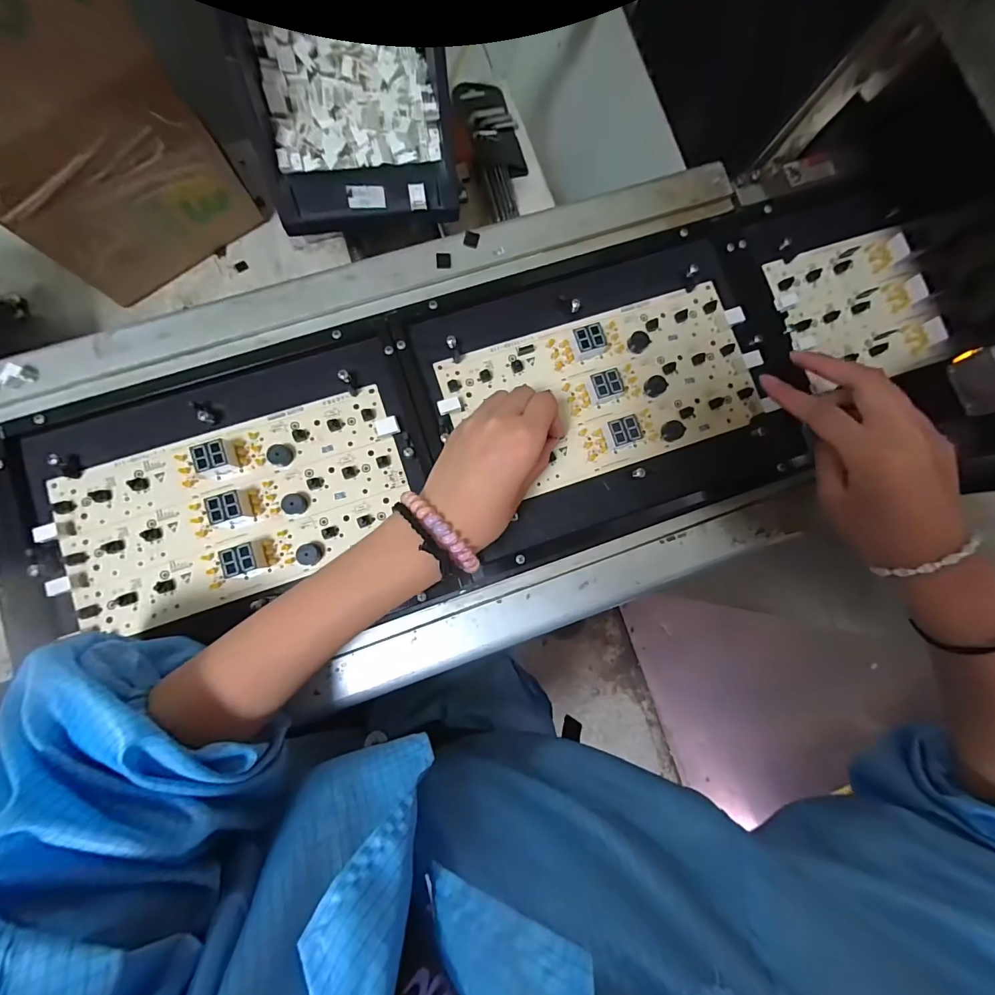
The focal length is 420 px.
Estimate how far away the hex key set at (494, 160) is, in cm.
48.5
